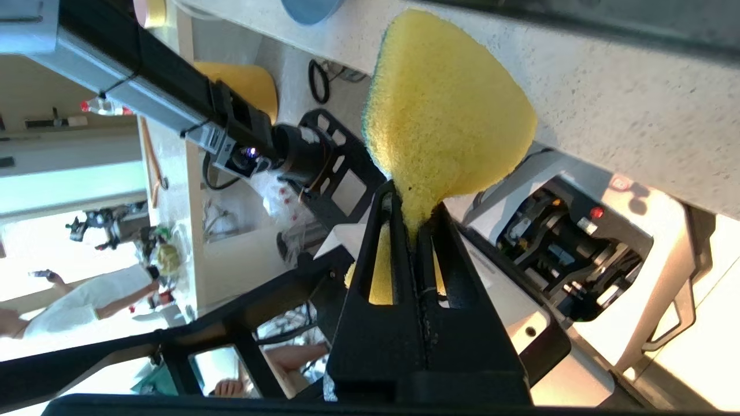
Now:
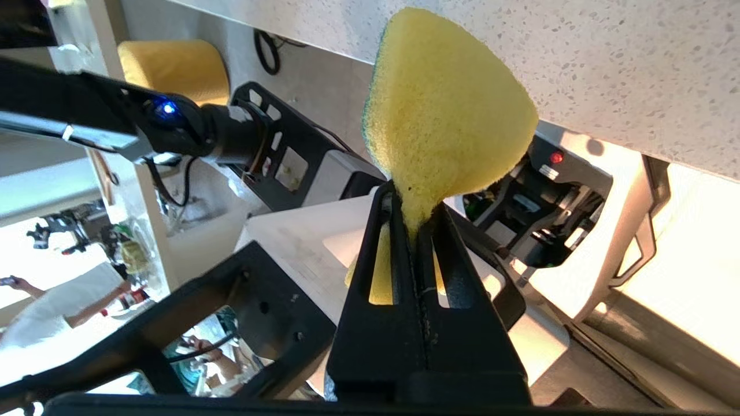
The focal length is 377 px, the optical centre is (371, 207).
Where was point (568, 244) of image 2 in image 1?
[600, 301]
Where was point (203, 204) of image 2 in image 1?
[233, 218]
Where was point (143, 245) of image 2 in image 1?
[179, 249]
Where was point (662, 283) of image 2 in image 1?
[699, 356]
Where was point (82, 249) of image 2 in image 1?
[113, 247]
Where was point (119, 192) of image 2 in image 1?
[166, 195]
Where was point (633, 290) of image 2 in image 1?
[666, 359]
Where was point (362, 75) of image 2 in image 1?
hidden
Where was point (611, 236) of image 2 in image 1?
[648, 297]
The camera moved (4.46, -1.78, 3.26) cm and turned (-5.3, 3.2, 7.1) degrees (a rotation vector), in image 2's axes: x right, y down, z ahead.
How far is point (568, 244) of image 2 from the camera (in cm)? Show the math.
Match in image 1: (600, 301)
Lens distortion: small
Without the rotation = (600, 301) rotated by (5.3, -3.2, -7.1) degrees = (576, 236)
Parallax in x = 576 - 568 = 8 px, too small to triangulate
Estimated depth ≈ 102.6 cm
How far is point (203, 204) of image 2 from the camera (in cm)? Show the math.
Match in image 1: (233, 218)
Lens distortion: small
Without the rotation = (233, 218) rotated by (5.3, -3.2, -7.1) degrees = (209, 202)
Parallax in x = 209 - 203 = 6 px, too small to triangulate
Estimated depth ≈ 320.4 cm
